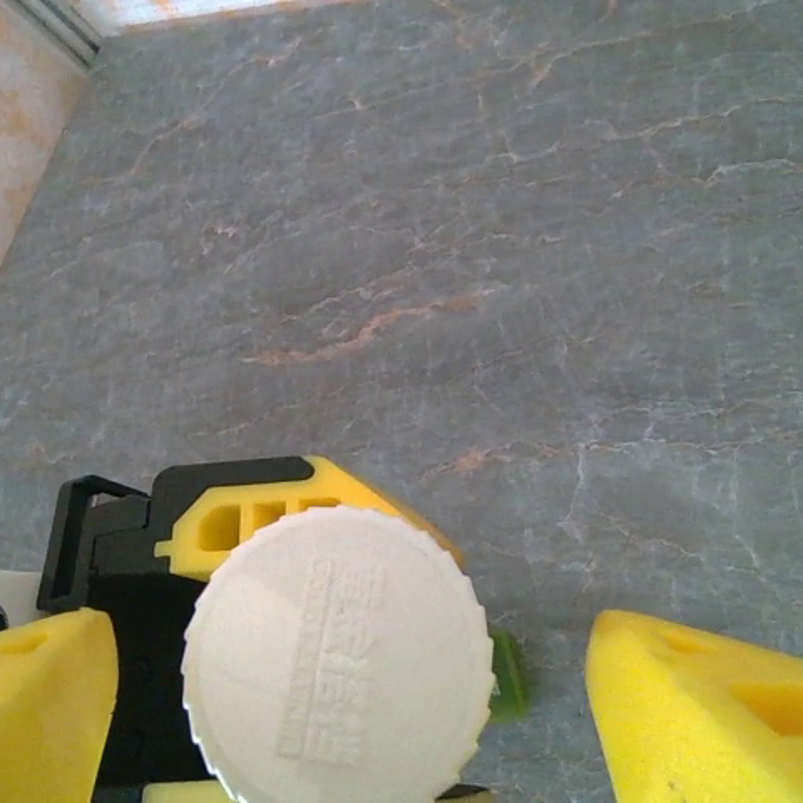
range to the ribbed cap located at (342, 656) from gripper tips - 0.011 meters
